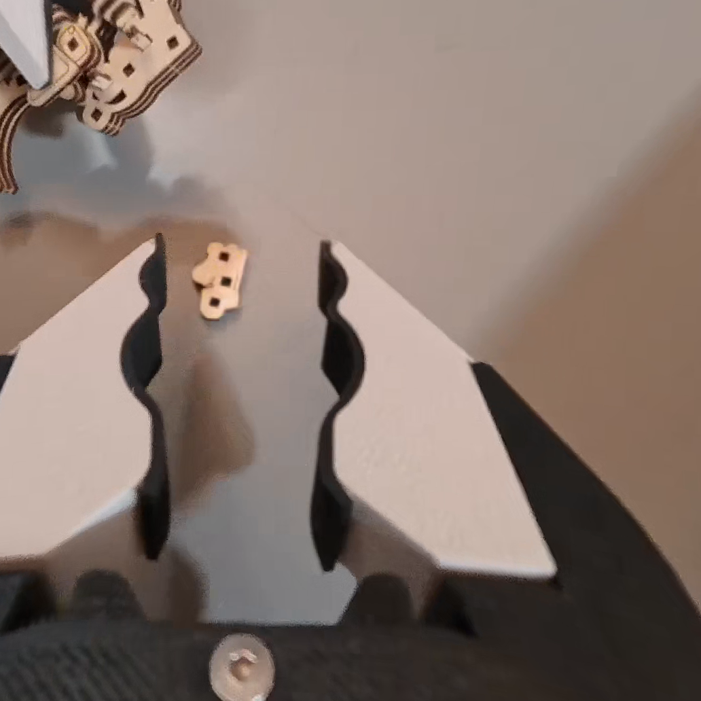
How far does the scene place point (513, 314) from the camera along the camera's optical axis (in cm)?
19.1

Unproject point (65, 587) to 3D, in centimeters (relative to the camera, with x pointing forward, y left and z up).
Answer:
(6.2, 3.4, -2.8)

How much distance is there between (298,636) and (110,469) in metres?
0.032

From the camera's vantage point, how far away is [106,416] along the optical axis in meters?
0.077

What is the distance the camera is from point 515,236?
7.84 inches

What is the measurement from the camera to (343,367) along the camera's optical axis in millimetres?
109

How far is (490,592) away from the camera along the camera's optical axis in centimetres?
6.7

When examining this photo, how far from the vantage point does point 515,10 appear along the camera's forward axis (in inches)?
9.02

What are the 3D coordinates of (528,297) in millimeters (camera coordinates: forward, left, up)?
(194, -55, 19)

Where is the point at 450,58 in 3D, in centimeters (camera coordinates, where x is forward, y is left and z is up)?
(21.7, -3.7, 11.7)

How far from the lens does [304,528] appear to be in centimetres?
16.1

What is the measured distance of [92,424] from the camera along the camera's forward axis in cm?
7.5

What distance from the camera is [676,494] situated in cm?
18.3
